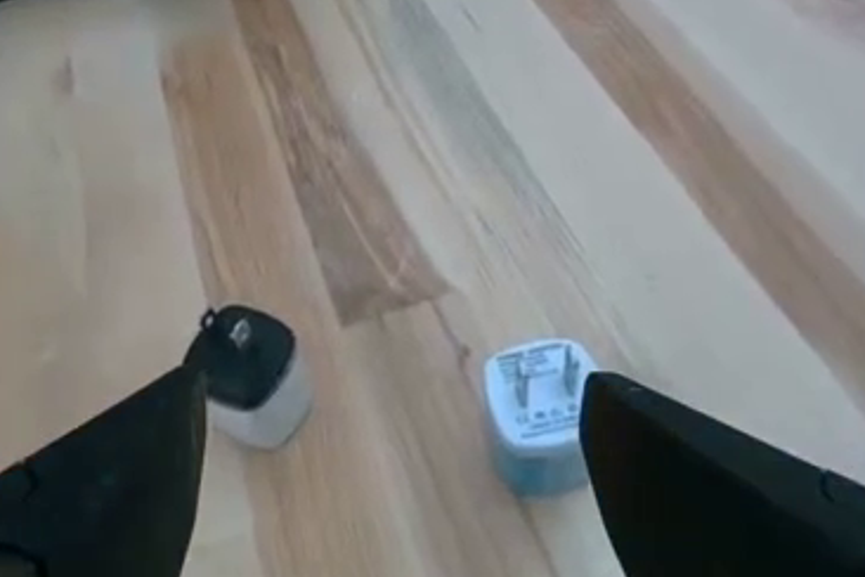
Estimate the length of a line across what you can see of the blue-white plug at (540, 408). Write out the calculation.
True size ≈ 4.3 cm
Edges: (540, 341), (540, 495)
Size in the image = 495 − 341 = 154 px
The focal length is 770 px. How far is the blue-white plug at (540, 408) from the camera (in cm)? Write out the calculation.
Distance = focal length × true size / size in the image = 770 × 4.3 / 154 = 21.5 cm
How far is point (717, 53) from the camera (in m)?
0.31
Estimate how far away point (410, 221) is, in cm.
28.8
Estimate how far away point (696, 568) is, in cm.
7.9
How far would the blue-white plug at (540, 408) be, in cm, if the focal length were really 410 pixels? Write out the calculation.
Distance = focal length × true size / size in the image = 410 × 4.3 / 154 = 11.4 cm
